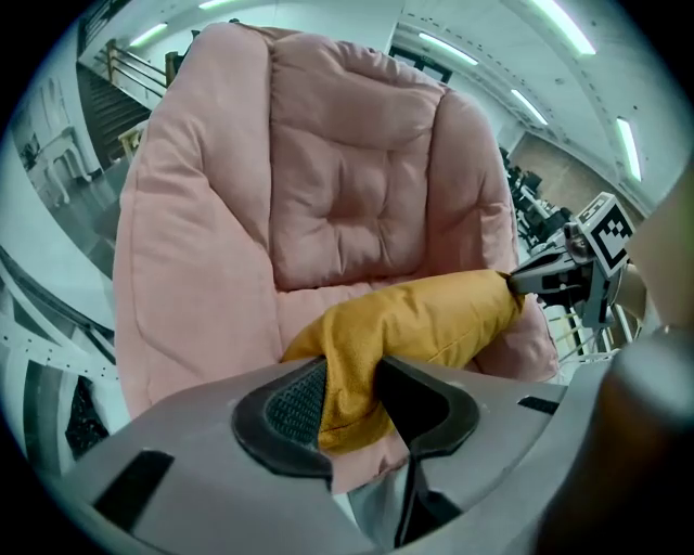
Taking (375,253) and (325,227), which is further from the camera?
(375,253)

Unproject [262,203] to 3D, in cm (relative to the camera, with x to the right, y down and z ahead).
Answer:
(-13.3, -11.0, 21.8)

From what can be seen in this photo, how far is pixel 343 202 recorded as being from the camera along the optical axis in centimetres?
30.4

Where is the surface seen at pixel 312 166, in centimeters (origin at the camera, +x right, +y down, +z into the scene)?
(-6.5, -18.6, 24.3)

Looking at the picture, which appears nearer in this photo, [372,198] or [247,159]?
[247,159]

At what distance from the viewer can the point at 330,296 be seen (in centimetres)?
32.2

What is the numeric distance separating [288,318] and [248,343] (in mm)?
115

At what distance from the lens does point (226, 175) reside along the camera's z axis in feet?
0.495

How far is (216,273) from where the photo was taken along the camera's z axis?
131mm

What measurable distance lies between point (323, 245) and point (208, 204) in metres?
0.200

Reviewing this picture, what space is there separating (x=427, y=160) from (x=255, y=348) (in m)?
0.475

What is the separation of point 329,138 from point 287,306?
309mm

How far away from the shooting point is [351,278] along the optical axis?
1.178 ft

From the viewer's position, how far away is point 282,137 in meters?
0.206

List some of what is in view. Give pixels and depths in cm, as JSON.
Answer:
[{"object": "pink backrest", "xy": [347, 185], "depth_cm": 29.0}, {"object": "yellow cushion", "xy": [347, 374], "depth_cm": 9.7}]

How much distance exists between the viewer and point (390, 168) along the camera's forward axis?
302 mm

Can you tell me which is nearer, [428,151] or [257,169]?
[257,169]

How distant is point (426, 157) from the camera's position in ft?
1.021
